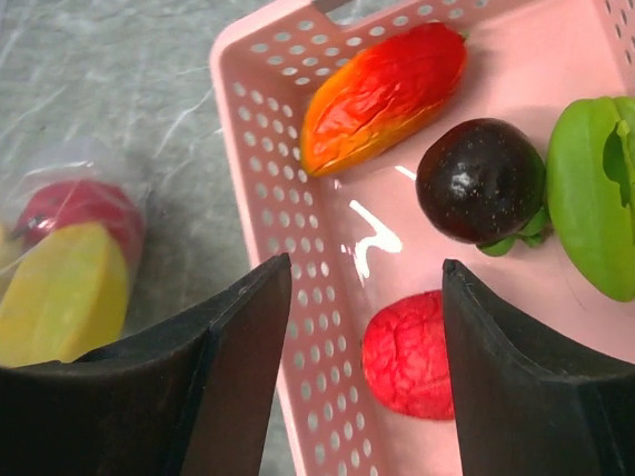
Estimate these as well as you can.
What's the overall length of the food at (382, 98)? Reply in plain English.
It's 10.5 cm long.
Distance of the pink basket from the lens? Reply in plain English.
Somewhere near 27.8 cm.
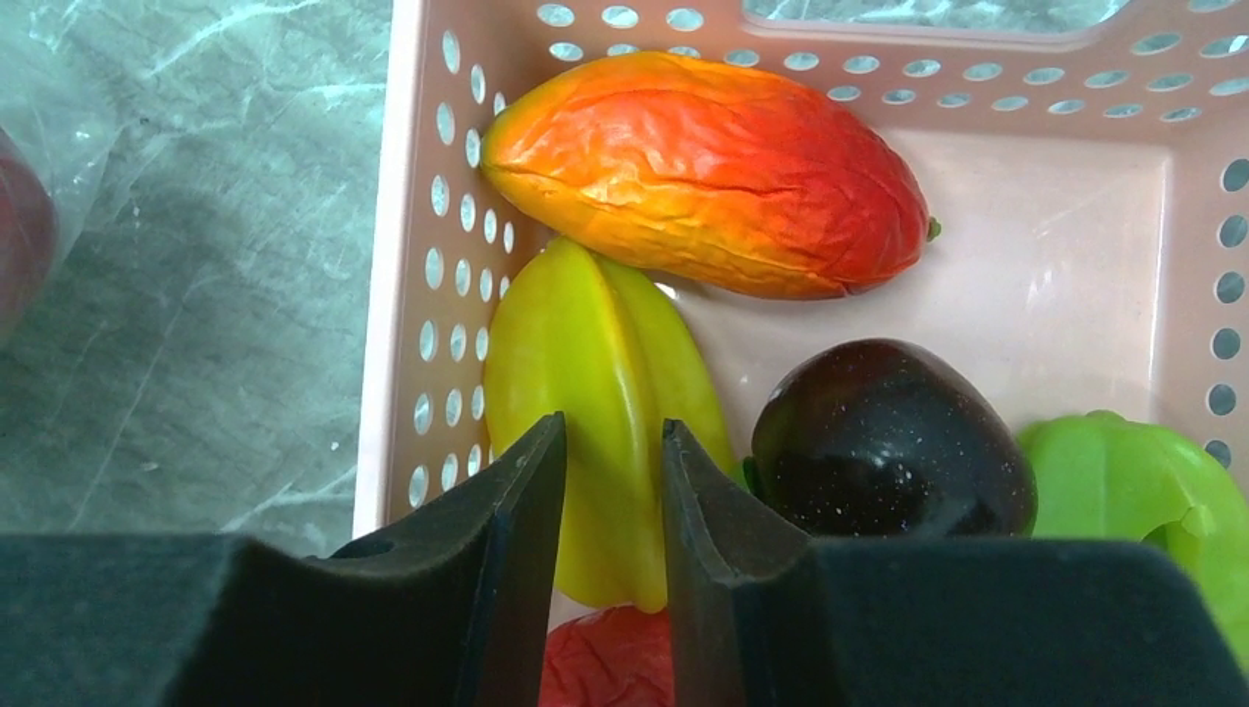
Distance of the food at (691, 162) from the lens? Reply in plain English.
Somewhere near 13.9 cm.
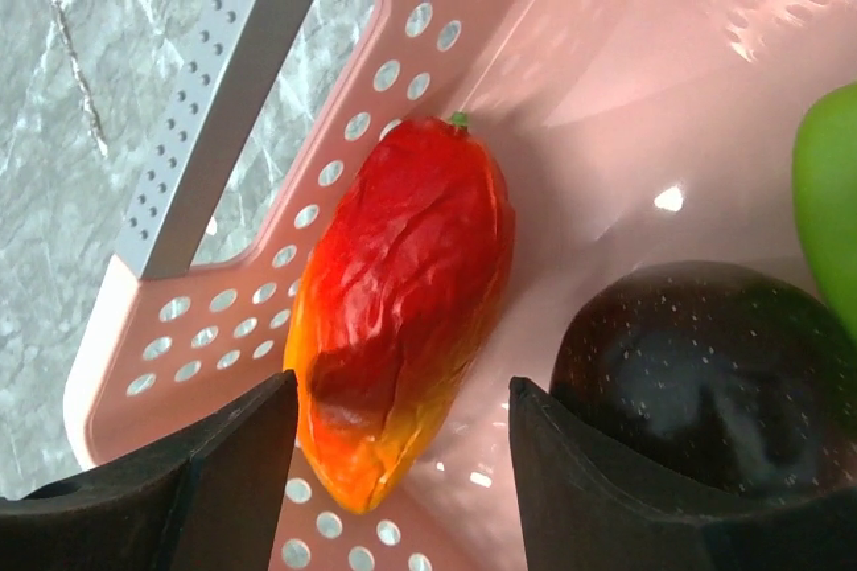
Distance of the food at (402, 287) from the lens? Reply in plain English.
Somewhere near 13.8 cm.
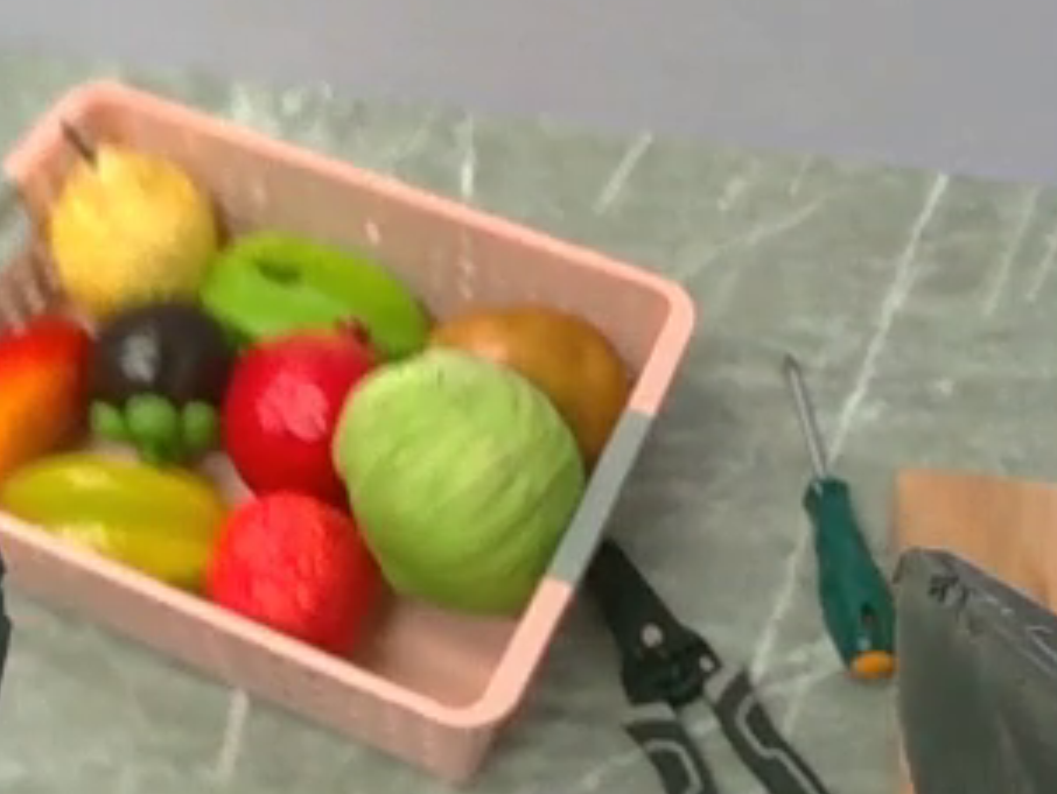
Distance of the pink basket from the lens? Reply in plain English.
Somewhere near 67.2 cm.
